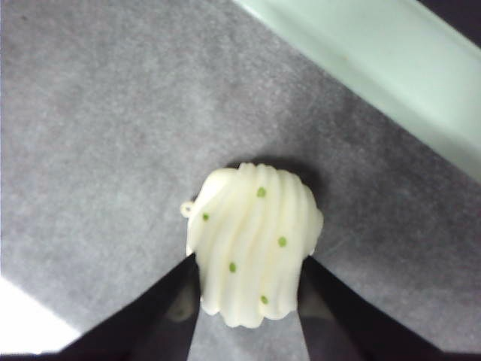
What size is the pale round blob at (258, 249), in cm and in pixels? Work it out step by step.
Physical span ≈ 5.1 cm
Endpoints: (235, 169), (279, 318)
Apparent span = sqrt((279 - 235)^2 + (318 - 169)^2) = 155 px
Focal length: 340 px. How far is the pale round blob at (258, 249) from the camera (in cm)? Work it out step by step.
Distance from the camera = focal length * physical span / apparent span = 340 * 5.1 / 155 = 11.2 cm
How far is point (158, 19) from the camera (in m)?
0.129
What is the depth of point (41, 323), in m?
0.153
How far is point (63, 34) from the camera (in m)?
0.133
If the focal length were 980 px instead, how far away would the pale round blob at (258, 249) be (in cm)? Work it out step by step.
Distance from the camera = focal length * physical span / apparent span = 980 * 5.1 / 155 = 32.2 cm
